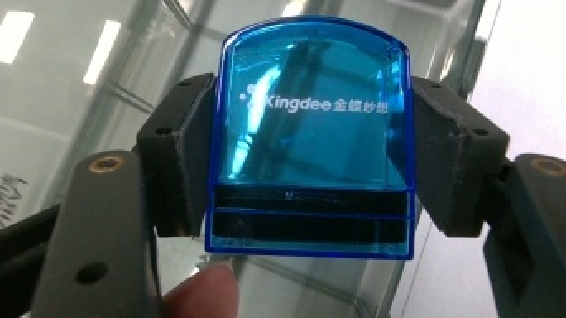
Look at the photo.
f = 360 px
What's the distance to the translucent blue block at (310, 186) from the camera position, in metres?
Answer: 0.084 m
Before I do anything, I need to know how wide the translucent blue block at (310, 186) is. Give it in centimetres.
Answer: 4.8 cm
